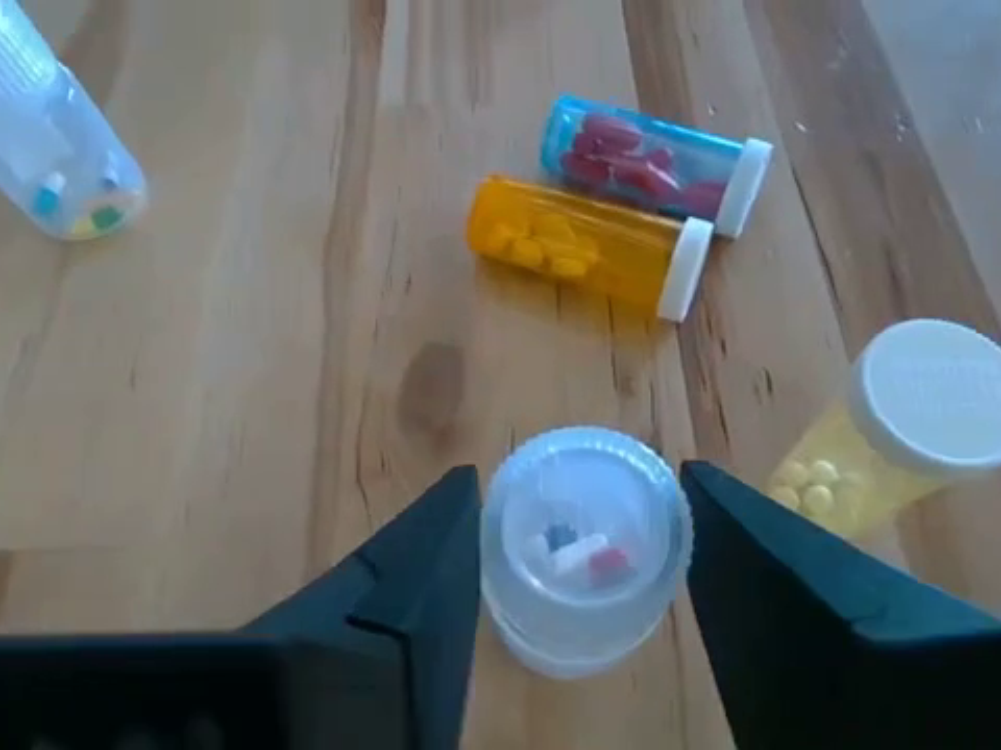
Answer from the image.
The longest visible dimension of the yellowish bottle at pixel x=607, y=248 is 62 mm.
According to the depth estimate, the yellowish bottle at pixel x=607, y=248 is 175 mm from the camera.
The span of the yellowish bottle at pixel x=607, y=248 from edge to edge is 22 mm.
